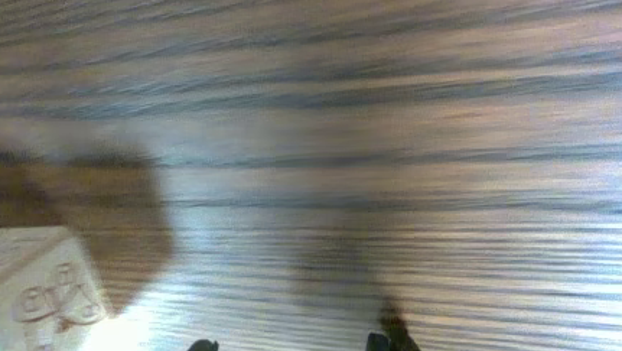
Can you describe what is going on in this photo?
The camera looks down at a streaky, wood-grain surface that is mostly empty. A light block with a line marking on it is partly in view at the lower left, with a shadow beside it. Dark tips, probably the gripper's fingers, show along the bottom edge, and the picture is rather blurry.
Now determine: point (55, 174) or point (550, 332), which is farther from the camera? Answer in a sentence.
Point (55, 174) is further.
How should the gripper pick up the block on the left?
Move left until the whole block is in view, then close the fingers gently on two opposite sides and lift it straight up.
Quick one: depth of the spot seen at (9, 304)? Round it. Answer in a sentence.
I'd estimate 9 cm.
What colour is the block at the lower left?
The block is a pale cream or beige colour.
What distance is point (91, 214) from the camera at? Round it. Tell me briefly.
Maybe 11 cm.
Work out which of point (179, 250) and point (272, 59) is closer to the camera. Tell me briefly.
Should be point (272, 59).
